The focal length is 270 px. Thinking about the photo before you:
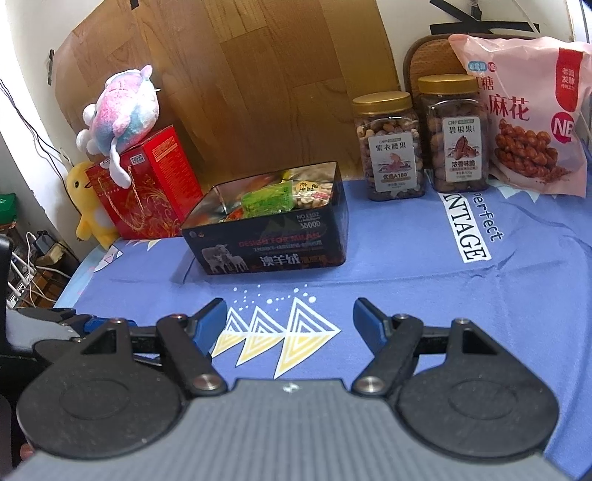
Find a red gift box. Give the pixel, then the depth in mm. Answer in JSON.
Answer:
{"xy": [147, 184], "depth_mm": 452}

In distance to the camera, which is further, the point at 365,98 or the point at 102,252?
the point at 102,252

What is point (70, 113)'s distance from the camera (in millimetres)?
501

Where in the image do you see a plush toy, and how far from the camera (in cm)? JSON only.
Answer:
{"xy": [118, 110], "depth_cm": 36.0}

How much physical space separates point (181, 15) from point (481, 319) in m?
0.609

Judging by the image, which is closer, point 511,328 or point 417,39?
point 511,328

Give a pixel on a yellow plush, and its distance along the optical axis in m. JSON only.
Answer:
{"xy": [88, 207], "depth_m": 0.521}

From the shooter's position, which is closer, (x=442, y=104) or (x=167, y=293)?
(x=442, y=104)

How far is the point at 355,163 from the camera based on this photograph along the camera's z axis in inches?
19.38

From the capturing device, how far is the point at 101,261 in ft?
1.724

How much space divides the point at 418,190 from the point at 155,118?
1.540 feet

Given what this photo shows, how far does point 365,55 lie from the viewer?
358 millimetres

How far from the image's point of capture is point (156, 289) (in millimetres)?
397

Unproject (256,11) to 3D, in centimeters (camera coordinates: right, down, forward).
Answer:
(-5.0, -35.9, 32.8)

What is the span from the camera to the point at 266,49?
376mm

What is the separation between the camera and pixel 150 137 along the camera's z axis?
421mm

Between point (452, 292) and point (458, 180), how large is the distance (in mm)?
194

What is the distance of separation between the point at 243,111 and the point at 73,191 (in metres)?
0.437

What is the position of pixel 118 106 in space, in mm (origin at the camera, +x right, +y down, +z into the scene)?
(-282, -218, 359)

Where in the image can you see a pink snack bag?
(529, 114)

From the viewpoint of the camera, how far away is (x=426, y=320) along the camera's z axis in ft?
0.755
